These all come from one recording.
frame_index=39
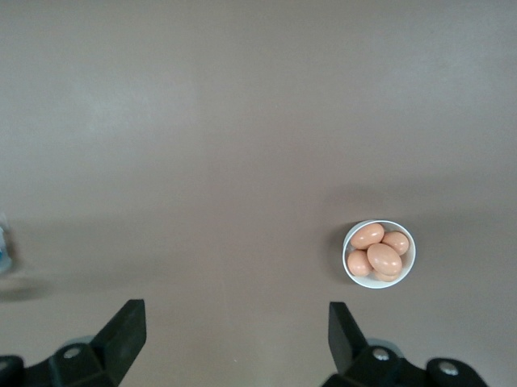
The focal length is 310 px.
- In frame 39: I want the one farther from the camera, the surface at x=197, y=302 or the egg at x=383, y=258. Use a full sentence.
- As for the surface at x=197, y=302 and the egg at x=383, y=258, the farther away is the surface at x=197, y=302.
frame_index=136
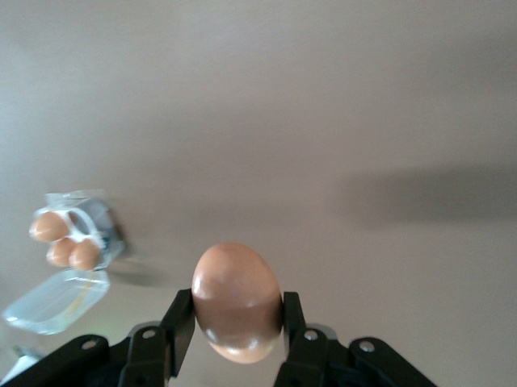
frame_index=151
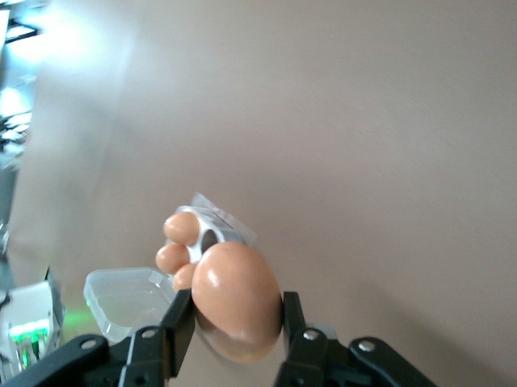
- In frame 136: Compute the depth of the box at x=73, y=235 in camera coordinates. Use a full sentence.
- The camera sees the box at x=73, y=235 at a depth of 0.429 m.
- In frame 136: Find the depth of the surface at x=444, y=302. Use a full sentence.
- From where the picture was taken, the surface at x=444, y=302 is about 0.299 m away.
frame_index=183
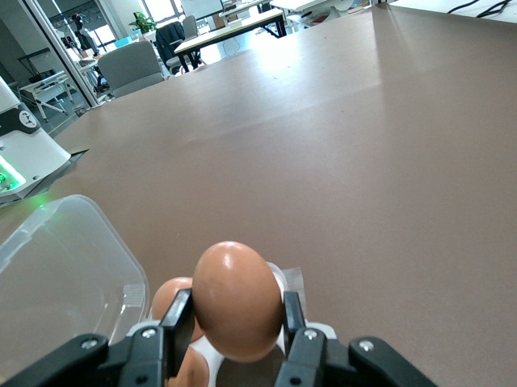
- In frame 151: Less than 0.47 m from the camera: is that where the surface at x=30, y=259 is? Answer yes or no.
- no
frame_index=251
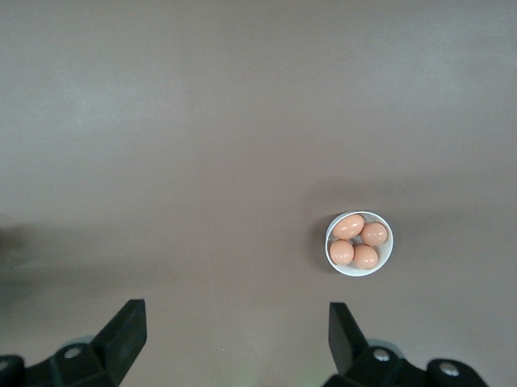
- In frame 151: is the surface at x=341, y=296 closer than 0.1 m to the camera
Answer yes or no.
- no
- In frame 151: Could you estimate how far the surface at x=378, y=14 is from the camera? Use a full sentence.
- The surface at x=378, y=14 appears at a camera distance of 0.280 m.
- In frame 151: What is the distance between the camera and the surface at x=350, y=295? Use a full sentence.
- The surface at x=350, y=295 sits 0.276 m from the camera.
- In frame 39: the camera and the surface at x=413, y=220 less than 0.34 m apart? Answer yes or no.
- no
